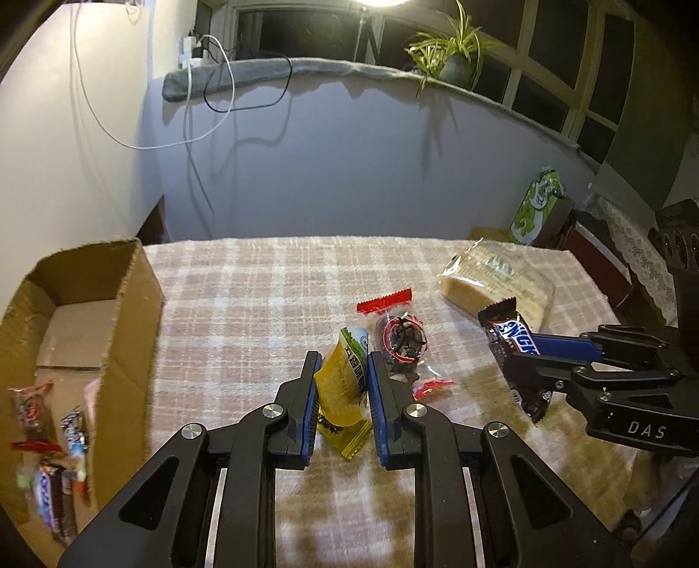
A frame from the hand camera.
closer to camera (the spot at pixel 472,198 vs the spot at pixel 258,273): the spot at pixel 258,273
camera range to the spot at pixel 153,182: 500 millimeters
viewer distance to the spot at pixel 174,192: 575 millimeters
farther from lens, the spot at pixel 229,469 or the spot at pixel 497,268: the spot at pixel 497,268
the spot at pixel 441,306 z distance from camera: 241 millimeters
